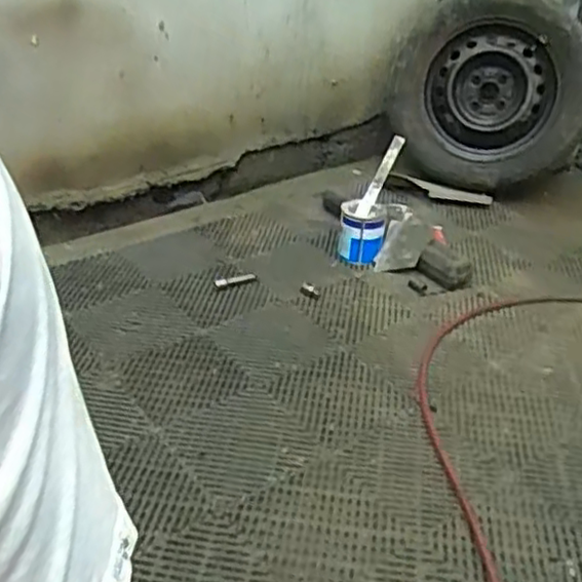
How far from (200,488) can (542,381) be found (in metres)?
0.658

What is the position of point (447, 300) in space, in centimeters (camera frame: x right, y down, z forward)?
(33.7, 2.0, 150.8)

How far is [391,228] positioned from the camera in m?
1.622

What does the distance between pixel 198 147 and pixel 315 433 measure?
112.5cm

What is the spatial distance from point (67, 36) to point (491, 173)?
1126mm

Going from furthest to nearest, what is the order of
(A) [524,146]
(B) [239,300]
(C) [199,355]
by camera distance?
(A) [524,146]
(B) [239,300]
(C) [199,355]

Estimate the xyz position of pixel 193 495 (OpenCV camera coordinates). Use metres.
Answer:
(-0.143, 0.300, 1.033)

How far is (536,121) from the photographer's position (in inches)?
73.84

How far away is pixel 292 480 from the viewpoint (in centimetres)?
107.5

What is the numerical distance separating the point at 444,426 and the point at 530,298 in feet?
1.578

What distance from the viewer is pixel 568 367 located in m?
1.319

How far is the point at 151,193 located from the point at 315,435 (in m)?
1.069

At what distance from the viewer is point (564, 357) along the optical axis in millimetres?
1349

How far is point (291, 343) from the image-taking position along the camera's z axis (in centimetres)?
136.1

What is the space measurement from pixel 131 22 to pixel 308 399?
43.41 inches

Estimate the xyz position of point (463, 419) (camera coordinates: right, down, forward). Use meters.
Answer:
(0.296, 0.220, 1.202)

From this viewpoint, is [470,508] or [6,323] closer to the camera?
[6,323]

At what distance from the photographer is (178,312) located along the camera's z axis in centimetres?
143.7

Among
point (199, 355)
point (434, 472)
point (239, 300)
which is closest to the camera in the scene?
point (434, 472)

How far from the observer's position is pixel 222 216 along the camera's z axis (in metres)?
1.785

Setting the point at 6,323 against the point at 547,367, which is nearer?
the point at 6,323

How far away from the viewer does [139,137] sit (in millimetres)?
1882
